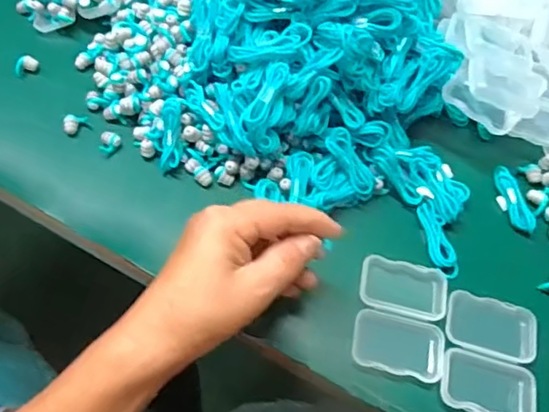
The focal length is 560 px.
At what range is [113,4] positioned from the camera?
18.23 inches

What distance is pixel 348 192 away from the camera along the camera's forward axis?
0.406m

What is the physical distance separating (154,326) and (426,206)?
222 millimetres

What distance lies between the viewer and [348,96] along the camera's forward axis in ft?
1.342

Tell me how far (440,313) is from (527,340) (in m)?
0.060

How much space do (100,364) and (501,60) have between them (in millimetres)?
354

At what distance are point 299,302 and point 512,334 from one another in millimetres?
139

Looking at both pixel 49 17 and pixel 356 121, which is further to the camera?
pixel 49 17

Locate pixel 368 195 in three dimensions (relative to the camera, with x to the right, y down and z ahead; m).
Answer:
(0.067, -0.008, 0.412)

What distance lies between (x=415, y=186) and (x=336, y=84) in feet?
0.308

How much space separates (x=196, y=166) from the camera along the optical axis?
41.2 centimetres

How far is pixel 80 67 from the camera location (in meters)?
0.449

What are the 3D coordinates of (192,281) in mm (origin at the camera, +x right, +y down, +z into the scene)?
(-42, 39, 290)

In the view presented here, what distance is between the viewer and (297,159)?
0.412m

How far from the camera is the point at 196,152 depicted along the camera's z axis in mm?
411

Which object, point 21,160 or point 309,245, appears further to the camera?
point 21,160

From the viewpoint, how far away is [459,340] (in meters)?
0.378

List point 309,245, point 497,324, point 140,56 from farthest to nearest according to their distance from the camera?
point 140,56, point 497,324, point 309,245

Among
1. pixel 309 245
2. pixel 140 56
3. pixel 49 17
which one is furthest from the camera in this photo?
pixel 49 17

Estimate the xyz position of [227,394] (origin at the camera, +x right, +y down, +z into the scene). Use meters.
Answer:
(-0.104, 0.419, 1.255)

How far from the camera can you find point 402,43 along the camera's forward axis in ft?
1.336

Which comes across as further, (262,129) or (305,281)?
(262,129)

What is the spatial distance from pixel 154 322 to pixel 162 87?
0.644 feet
